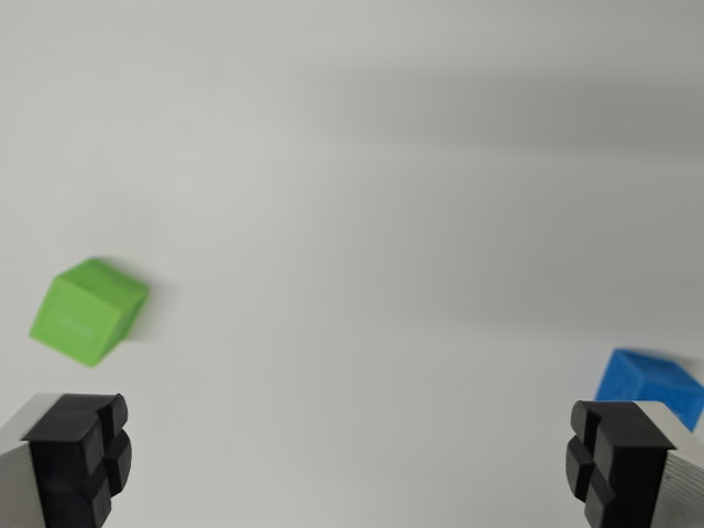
1. In 'from the camera, the blue cube seen at (651, 387) is on the ___ of the green cube seen at (88, 310)', which option is correct, left or right?
Right
2. If a scanner swept across the photo starting from its right edge, which would it reach first, the green cube seen at (88, 310) or the blue cube seen at (651, 387)?
The blue cube
